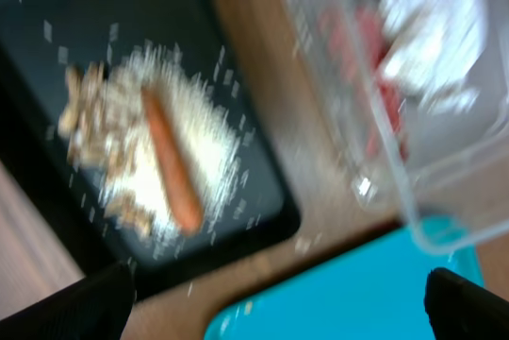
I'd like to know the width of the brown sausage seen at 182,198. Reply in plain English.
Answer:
It's about 1.8 centimeters across.
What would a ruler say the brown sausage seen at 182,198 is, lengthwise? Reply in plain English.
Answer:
Around 12.4 centimeters long.
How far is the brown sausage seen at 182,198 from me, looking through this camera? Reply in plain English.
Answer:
25.1 centimeters.
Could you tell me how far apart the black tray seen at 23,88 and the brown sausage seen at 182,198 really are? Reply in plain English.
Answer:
Just about 15.1 centimeters.
